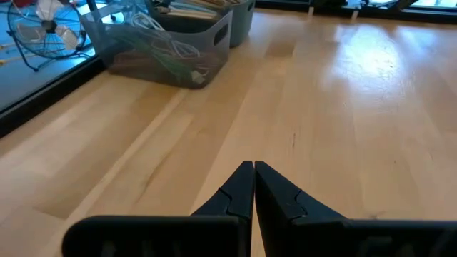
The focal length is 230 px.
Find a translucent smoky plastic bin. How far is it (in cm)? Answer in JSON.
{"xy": [176, 56], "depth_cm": 30.9}
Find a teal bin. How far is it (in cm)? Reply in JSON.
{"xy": [238, 21], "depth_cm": 42.9}
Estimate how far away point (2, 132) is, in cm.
25.8
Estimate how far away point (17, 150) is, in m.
0.242
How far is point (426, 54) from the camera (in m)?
0.418
